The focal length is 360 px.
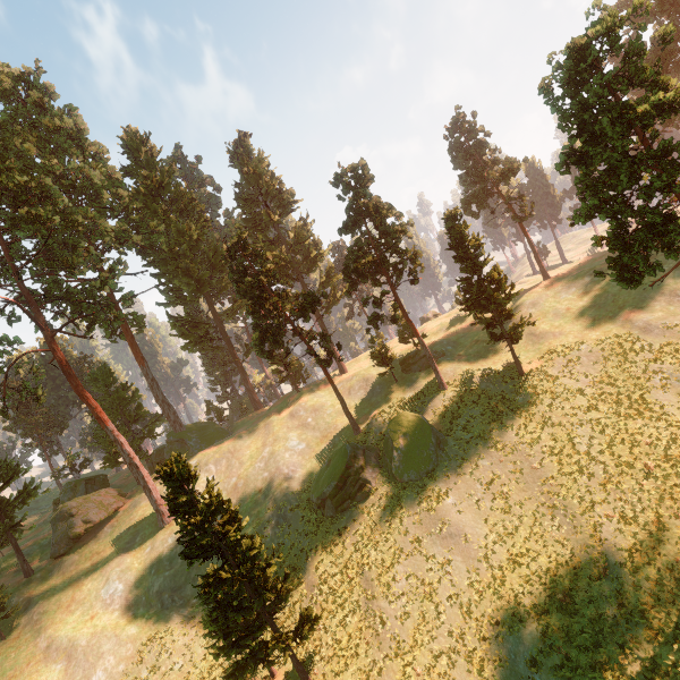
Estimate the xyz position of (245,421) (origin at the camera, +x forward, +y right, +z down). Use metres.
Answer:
(56.76, -15.02, 12.80)

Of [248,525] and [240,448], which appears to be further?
[240,448]

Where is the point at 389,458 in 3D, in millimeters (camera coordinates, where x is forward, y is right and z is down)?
(32121, 4293, 10474)

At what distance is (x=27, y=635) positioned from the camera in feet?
101

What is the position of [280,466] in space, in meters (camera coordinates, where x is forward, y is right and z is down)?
(39.72, -6.62, 13.93)

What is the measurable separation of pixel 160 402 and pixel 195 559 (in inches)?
1540

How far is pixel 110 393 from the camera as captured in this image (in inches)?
2311

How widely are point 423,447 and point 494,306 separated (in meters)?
13.4

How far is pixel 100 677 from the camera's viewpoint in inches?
1050

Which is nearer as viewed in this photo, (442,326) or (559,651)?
(559,651)

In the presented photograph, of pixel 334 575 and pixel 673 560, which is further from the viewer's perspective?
pixel 334 575

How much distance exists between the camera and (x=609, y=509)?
22.3m

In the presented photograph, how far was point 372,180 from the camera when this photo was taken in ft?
118

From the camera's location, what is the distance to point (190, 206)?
58.1 metres

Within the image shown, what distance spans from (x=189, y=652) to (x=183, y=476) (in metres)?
17.6

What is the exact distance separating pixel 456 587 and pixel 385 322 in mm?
52234

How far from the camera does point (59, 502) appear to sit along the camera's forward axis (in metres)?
49.9

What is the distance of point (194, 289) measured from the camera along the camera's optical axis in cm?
5547

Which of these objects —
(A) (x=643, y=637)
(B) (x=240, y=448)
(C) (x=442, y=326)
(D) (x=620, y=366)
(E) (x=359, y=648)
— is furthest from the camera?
(C) (x=442, y=326)

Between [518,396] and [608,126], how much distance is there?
21.0 meters

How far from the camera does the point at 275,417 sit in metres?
48.7

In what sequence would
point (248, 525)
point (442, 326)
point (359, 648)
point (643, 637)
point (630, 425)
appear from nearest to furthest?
point (643, 637)
point (359, 648)
point (630, 425)
point (248, 525)
point (442, 326)

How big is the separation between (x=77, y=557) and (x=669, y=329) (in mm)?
60318
